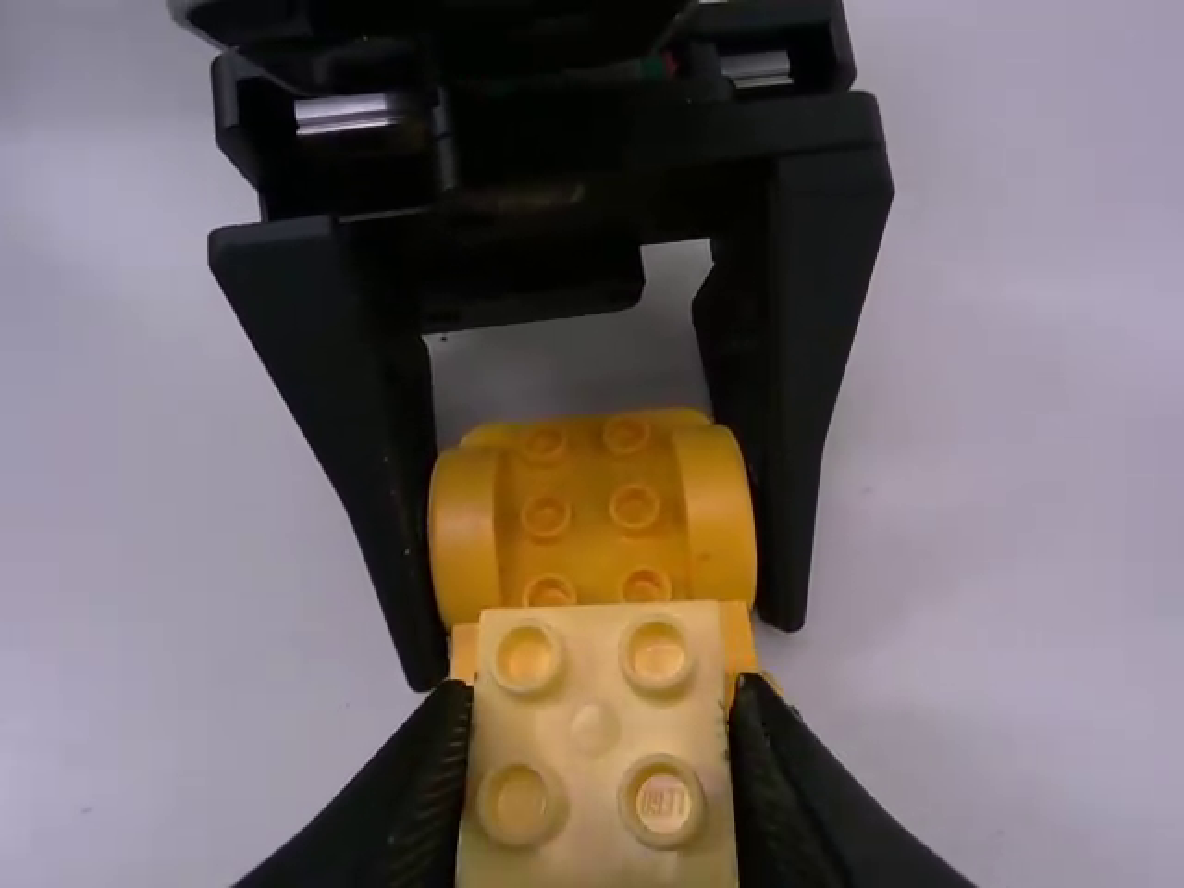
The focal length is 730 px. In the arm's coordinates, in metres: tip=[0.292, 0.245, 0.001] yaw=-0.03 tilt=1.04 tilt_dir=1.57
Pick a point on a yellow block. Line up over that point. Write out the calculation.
Yellow block: at (626, 507)
Where the gripper would land: (599, 718)
Offset right in the image ≈ 0.004 m
Offset up in the image ≈ 0.039 m
Image right, in the arm's axes = (cos(yaw), sin(yaw)) = (cos(-0.03), sin(-0.03)) = (1.000, -0.030)
Image up, in the arm's axes = (-sin(yaw), cos(yaw)) = (0.030, 1.000)
Move = offset right × image right + offset up × image up = 0.004 × (1.000, -0.030) + 0.039 × (0.030, 1.000) = (0.005, 0.039) m
New position = tip + move = (0.292, 0.245) + (0.005, 0.039) = (0.297, 0.284) m
Length of the move = √(0.005² + 0.039²) = 0.039 m
Lined up already (within 0.02 m)? 0.039 ≥ 0.02, so no
